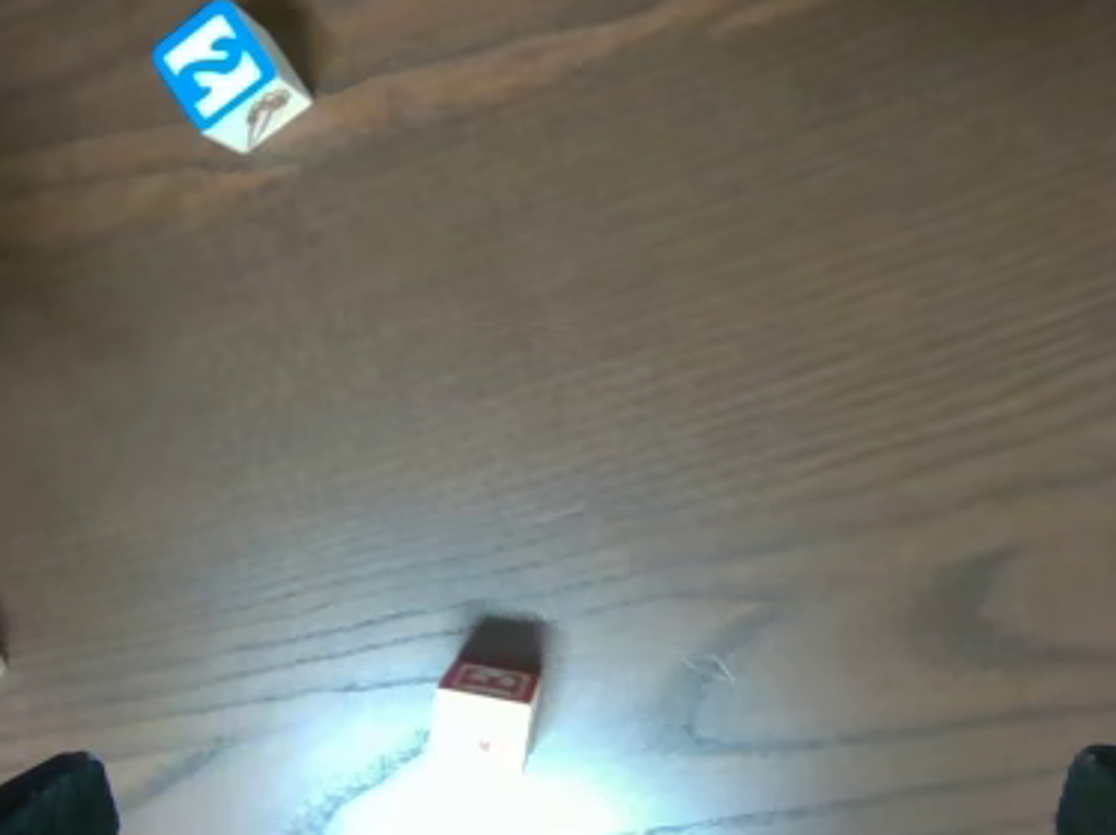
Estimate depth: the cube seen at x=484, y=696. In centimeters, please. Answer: Roughly 29.7 cm from the viewpoint.
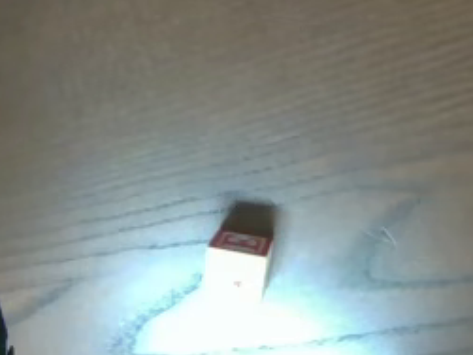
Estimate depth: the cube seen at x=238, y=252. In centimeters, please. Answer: Roughly 29.7 cm from the viewpoint.
